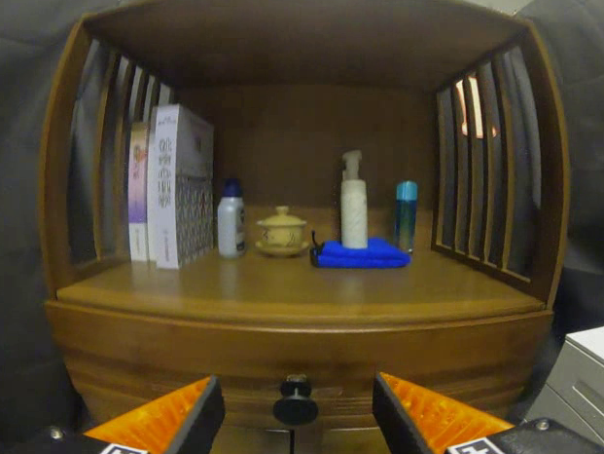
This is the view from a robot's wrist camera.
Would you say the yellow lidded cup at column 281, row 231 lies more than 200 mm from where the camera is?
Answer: yes
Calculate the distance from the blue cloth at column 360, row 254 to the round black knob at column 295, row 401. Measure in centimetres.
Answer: ~26.9 cm
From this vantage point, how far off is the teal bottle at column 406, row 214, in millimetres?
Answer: ~497 mm
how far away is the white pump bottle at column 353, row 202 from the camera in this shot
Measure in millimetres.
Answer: ~509 mm
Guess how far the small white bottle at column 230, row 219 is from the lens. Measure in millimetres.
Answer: ~466 mm
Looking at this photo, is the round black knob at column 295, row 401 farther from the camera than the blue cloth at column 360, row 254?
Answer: no
